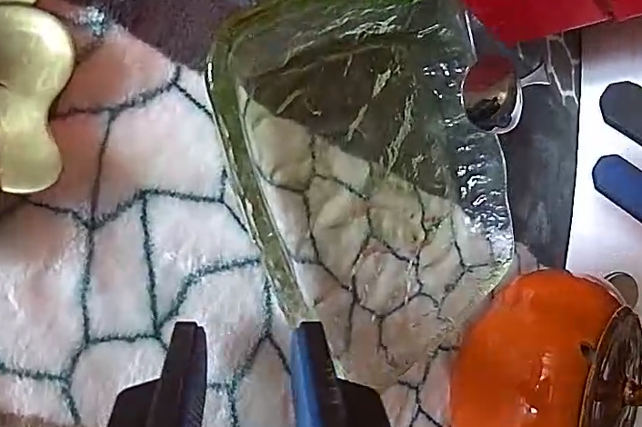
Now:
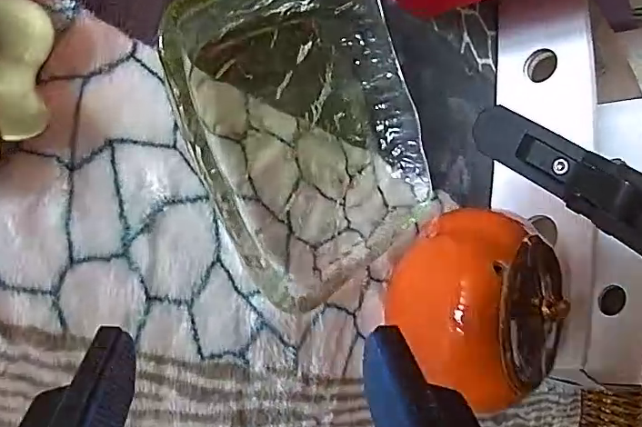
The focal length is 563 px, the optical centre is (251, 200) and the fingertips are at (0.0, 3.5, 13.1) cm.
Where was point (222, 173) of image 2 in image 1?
[278, 232]
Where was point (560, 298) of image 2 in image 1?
out of view
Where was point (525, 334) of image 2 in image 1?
[603, 417]
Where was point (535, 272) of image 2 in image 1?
[624, 352]
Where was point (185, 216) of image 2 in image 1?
[230, 286]
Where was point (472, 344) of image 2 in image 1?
out of view
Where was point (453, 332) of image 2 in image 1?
[527, 413]
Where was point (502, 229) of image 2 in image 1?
[588, 295]
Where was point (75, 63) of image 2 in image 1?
[102, 92]
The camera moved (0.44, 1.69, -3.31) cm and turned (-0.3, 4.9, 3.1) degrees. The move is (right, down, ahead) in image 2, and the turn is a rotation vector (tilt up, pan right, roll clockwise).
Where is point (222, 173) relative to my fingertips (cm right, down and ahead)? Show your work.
Match in image 1: (278, 232)
Lens distortion: small
Corrected for the turn = (278, 232) rotated by (0.3, -4.9, -3.1) degrees = (231, 229)
Shift in y = 229 - 173 = 56 px
Pixels from centre = 229 - 200 = 29 px
Depth = (focal length · move down - pixels from centre · move ahead) / shift = (563 · 1.69 - 29 · (-3.31)) / 56 = (951.47 - (-95.99)) / 56 = 1047.46 / 56 = 18.7 cm
Right of the camera = (x - centre x) · depth / focal length = (222 - 251) · 18.7 / 563 = -1.0 cm
Down from the camera = (y - centre y) · depth / focal length = (173 - 200) · 18.7 / 563 = -0.9 cm
Offset = (right, down, depth) - fingertips = (-1.0, -0.9, 18.7) - (0.0, 3.5, 13.1) = (-1.0, -4.4, 5.6) cm
Between the fingers? no
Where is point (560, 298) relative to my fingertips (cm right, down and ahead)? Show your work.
Match in image 1: out of view, so can't triangulate
Depth by eye ≈ 21.4 cm
Right of the camera ≈ 13.3 cm
Down from the camera ≈ 4.2 cm
Offset = (right, down, depth) - fingertips = (13.3, 4.2, 21.4) - (0.0, 3.5, 13.1) = (13.3, 0.7, 8.3) cm
Between the fingers? no
